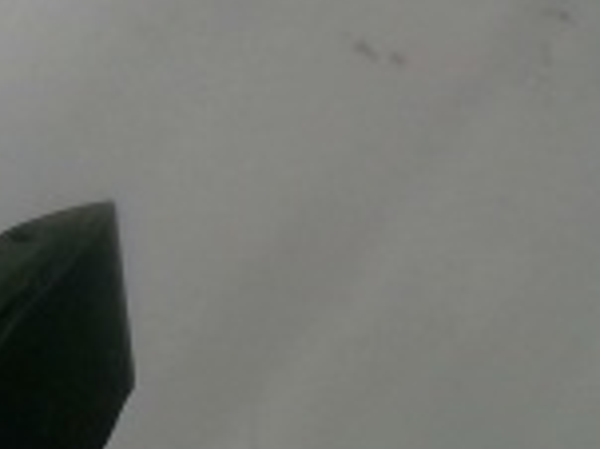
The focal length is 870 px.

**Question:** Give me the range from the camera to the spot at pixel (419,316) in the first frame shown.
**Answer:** ~10.5in.

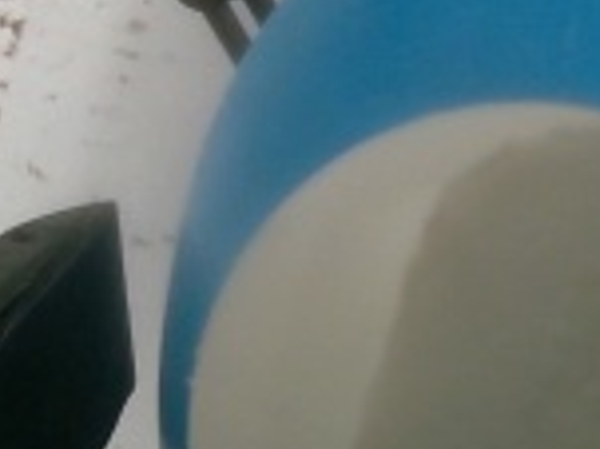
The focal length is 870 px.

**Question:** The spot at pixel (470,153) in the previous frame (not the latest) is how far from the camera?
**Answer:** ~10.3in.

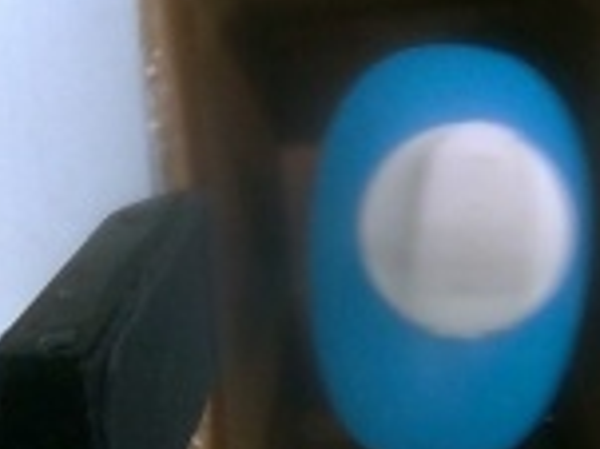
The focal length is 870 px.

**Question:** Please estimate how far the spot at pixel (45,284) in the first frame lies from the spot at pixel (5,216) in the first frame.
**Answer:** ~7.9in.

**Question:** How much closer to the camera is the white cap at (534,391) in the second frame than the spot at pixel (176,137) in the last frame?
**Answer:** 4.0in.

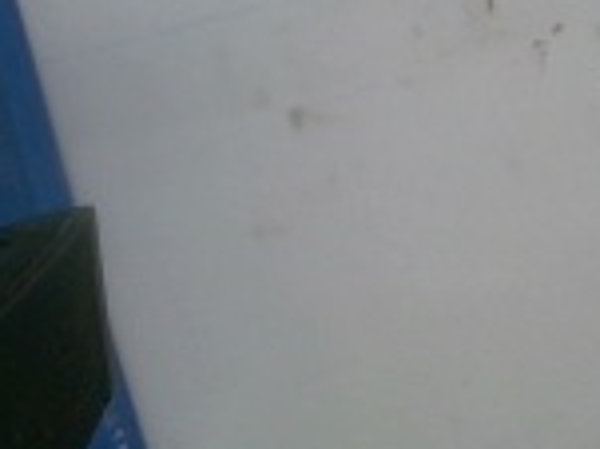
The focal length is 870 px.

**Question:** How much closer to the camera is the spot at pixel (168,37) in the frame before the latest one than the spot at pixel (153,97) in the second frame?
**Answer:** 5.8in.

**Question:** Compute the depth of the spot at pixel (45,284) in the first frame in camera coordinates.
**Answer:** ~3.3in.

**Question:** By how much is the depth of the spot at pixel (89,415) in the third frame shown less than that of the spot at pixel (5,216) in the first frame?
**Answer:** 8.0in.

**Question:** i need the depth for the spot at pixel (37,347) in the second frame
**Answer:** ~3.2in.

